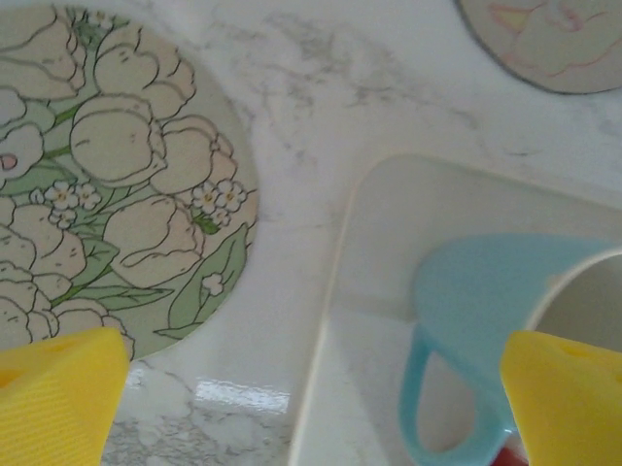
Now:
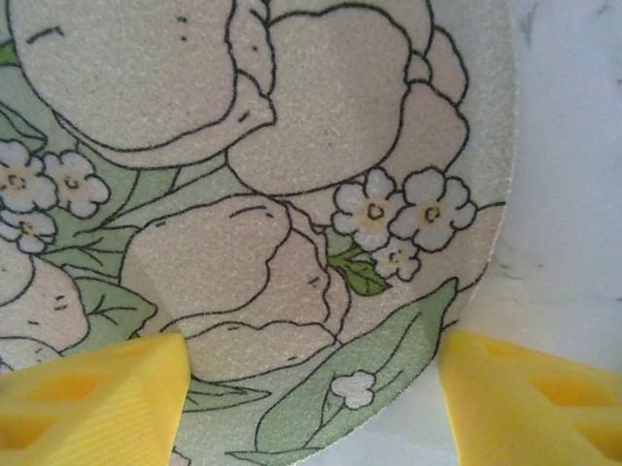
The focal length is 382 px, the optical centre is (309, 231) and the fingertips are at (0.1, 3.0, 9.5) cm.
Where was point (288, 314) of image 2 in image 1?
[178, 246]
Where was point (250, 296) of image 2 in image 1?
[161, 239]
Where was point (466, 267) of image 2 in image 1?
[248, 217]
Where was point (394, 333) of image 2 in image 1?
[225, 251]
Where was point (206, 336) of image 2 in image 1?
[142, 262]
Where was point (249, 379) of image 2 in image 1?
[163, 283]
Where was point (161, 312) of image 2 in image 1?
[121, 252]
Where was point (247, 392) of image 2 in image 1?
[163, 291]
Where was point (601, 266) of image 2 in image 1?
[304, 212]
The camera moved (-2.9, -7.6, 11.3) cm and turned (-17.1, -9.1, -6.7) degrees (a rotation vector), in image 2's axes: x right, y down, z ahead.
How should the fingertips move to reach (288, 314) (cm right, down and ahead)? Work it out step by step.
In image 1: (178, 246)
Lens distortion: small
Without the rotation = (178, 246) rotated by (17.1, 9.1, 6.7) degrees = (245, 119)
Disparity in y = 119 - 314 = -195 px
Pixels from centre = 119 - 231 = -112 px
Depth = (focal length * move down - pixels from centre * move ahead) / disparity = (382 * (-7.6) - (-112) * 11.3) / (-195) = (-2903.2 - (-1265.6)) / (-195) = -1637.6 / (-195) = 8.4 cm
Right of the camera = (x - centre x) * depth / focal length = (288 - 309) * 8.4 / 382 = -0.5 cm
Down from the camera = (y - centre y) * depth / focal length = (314 - 231) * 8.4 / 382 = 1.8 cm
Offset = (right, down, depth) - fingertips = (-0.5, 1.8, 8.4) - (0.1, 3.0, 9.5) = (-0.6, -1.2, -1.1) cm
Would the fingertips close on that exact spot? maybe
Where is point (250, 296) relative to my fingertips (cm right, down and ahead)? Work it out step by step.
In image 1: (161, 239)
Lens distortion: small
Without the rotation = (161, 239) rotated by (17.1, 9.1, 6.7) degrees = (229, 110)
Disparity in y = 110 - 296 = -186 px
Pixels from centre = 110 - 231 = -121 px
Depth = (focal length * move down - pixels from centre * move ahead) / disparity = (382 * (-7.6) - (-121) * 11.3) / (-186) = (-2903.2 - (-1367.3)) / (-186) = -1535.9 / (-186) = 8.3 cm
Right of the camera = (x - centre x) * depth / focal length = (250 - 309) * 8.3 / 382 = -1.3 cm
Down from the camera = (y - centre y) * depth / focal length = (296 - 231) * 8.3 / 382 = 1.4 cm
Offset = (right, down, depth) - fingertips = (-1.3, 1.4, 8.3) - (0.1, 3.0, 9.5) = (-1.4, -1.6, -1.2) cm
Would the fingertips close on that exact spot? no
